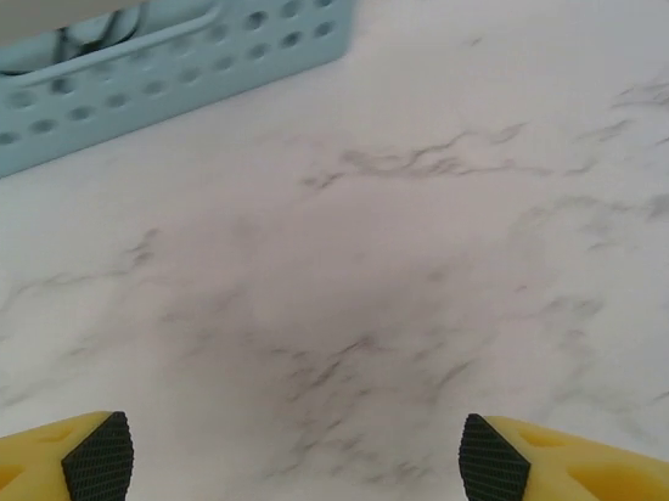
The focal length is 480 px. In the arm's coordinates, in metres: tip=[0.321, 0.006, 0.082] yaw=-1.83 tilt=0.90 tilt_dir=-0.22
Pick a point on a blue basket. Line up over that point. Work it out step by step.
Blue basket: at (275, 20)
Where the gripper would land: (306, 455)
Error right in the picture ≈ -0.010 m
Error up in the picture ≈ 0.143 m
Picture right, in the arm's axes = (cos(yaw), sin(yaw)) = (cos(-1.83), sin(-1.83)) = (-0.256, -0.967)
Picture up, in the arm's axes = (-sin(yaw), cos(yaw)) = (0.967, -0.256)
Move = error right × picture right + error up × picture up = -0.010 × (-0.256, -0.967) + 0.143 × (0.967, -0.256) = (0.141, -0.027) m
Goal = tip + move = (0.321, 0.006) + (0.141, -0.027) = (0.462, -0.021) m
Length of the move = √(0.141² + (-0.027)²) = 0.144 m
Lined up already (within 0.02 m)? 0.144 ≥ 0.02, so no
